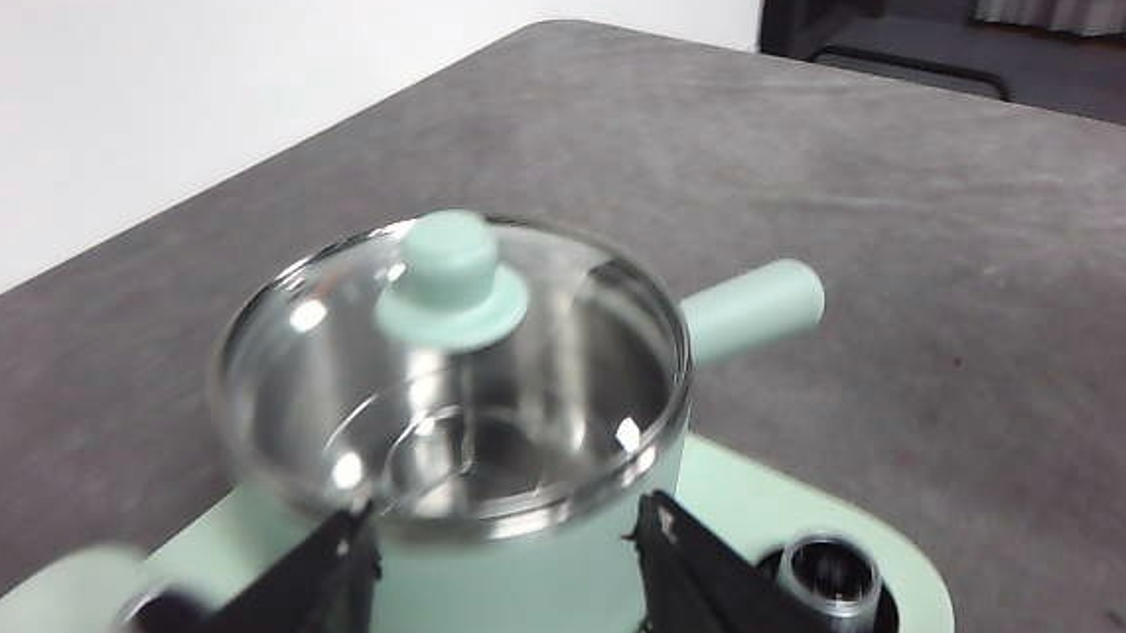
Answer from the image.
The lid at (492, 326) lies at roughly 28.5 centimetres from the camera.
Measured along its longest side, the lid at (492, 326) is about 15.8 centimetres.
